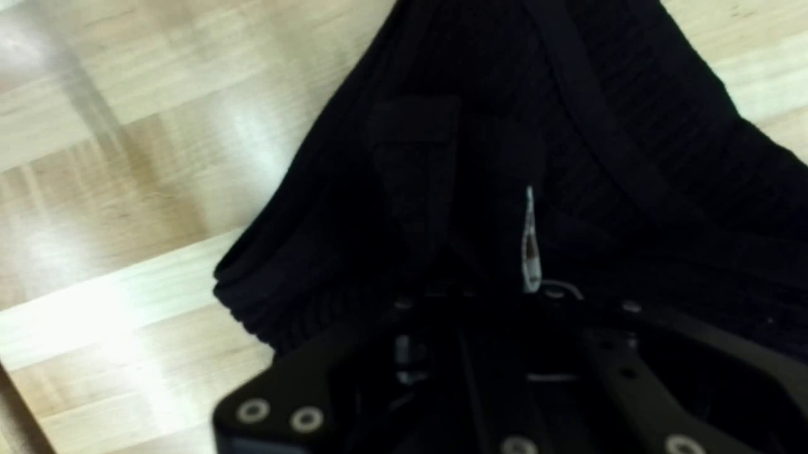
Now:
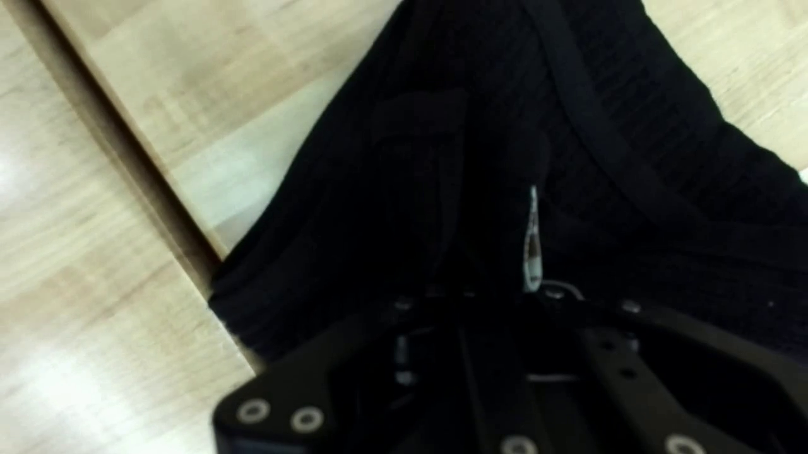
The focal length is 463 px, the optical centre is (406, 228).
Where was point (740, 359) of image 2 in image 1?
on the gripper
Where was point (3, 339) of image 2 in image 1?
out of view
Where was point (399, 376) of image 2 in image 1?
moved
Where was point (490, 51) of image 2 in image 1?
moved
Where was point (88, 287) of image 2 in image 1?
out of view
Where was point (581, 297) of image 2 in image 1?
on the gripper
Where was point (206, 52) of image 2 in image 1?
out of view
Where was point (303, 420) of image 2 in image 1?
on the gripper
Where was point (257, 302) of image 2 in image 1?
moved
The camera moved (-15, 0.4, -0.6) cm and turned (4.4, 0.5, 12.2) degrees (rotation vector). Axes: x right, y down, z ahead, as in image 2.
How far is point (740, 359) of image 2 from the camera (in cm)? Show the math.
Same point in image 1: it moves with the camera, so can't triangulate
Depth ≈ 9.4 cm
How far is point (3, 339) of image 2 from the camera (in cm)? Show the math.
Same point in image 1: out of view, so can't triangulate
Depth ≈ 18.6 cm
